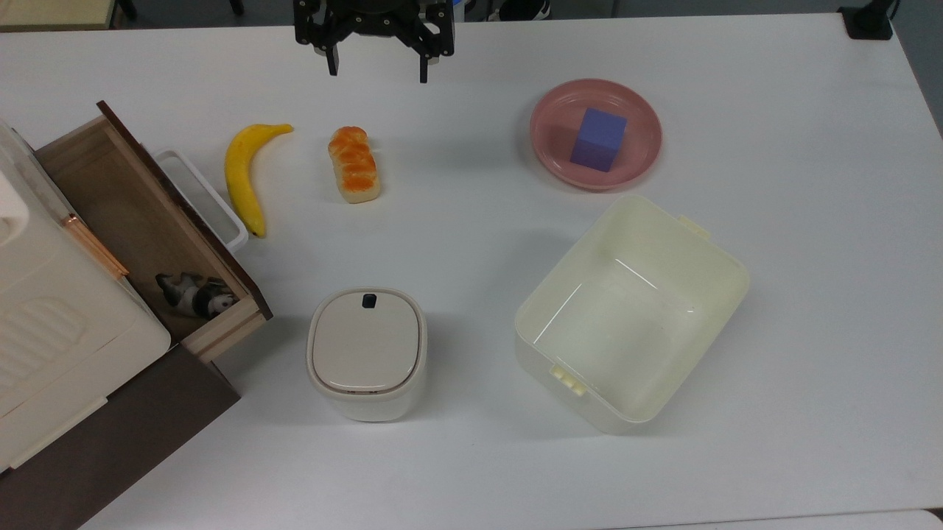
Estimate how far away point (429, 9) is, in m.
0.596
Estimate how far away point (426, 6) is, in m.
0.592
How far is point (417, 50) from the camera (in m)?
0.633
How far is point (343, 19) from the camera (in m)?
0.602
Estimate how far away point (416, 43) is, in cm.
61.8
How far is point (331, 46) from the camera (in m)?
0.634
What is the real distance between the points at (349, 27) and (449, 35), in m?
0.092
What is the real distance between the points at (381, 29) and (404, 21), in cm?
2.5
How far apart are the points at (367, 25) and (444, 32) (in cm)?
7.1
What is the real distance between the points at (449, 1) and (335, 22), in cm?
11.0
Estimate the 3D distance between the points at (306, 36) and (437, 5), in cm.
13.1
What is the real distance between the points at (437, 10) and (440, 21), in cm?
1.1
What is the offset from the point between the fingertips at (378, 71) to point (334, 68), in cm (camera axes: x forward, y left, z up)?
-1.7, 4.1, -0.1
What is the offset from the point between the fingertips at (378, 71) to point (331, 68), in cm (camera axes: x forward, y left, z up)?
-1.7, 4.5, -0.2
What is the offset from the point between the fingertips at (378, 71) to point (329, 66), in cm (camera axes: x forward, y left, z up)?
-2.0, 4.6, -0.1
